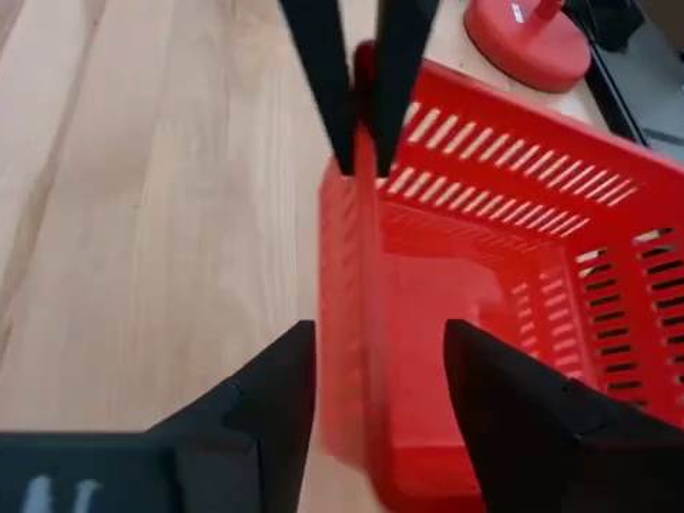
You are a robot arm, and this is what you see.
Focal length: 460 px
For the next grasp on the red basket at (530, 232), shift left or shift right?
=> My answer: right.
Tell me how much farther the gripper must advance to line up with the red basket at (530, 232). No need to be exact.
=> That'd be 0.11 meters.
